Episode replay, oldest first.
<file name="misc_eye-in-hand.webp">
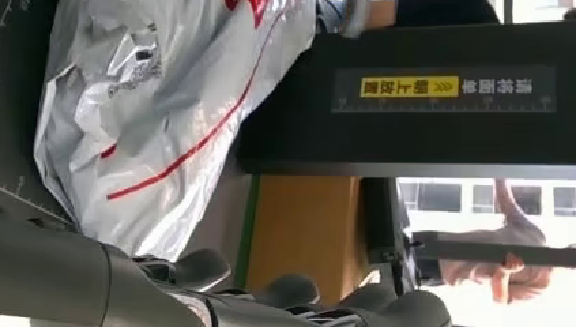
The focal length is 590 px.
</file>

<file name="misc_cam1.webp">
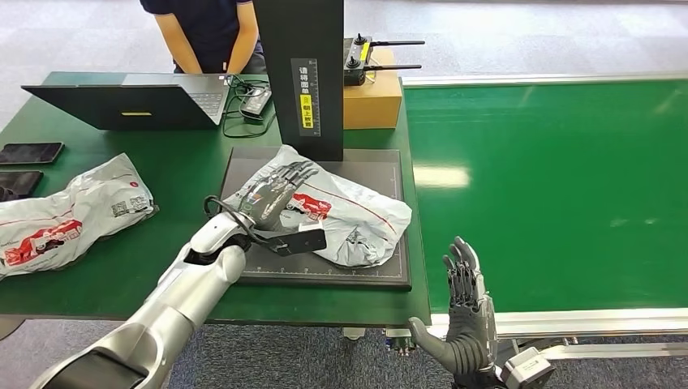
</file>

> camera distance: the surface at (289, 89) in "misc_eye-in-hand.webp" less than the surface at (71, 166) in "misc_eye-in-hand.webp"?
Nope
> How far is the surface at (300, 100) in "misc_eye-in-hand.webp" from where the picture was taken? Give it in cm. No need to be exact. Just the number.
60
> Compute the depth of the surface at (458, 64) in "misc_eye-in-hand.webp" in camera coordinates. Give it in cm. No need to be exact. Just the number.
56
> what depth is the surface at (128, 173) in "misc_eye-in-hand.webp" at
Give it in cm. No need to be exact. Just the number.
34
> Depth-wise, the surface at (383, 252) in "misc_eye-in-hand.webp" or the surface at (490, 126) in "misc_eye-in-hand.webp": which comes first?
surface at (490, 126) in "misc_eye-in-hand.webp"
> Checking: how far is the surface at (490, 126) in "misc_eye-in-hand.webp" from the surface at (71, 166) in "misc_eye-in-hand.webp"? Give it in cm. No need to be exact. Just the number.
36
